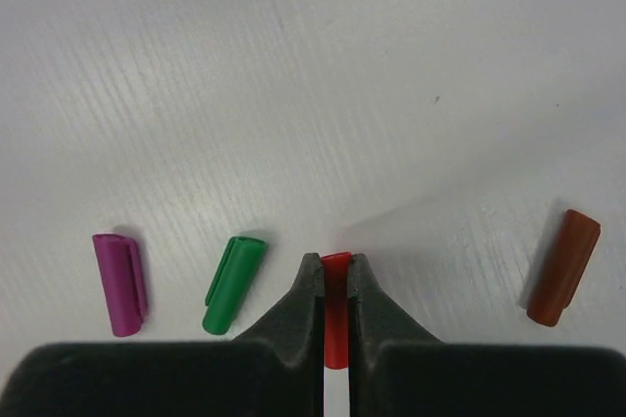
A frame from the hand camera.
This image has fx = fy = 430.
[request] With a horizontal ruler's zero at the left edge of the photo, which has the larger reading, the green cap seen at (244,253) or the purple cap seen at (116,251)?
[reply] The green cap.
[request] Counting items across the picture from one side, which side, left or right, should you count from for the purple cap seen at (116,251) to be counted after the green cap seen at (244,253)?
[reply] Right.
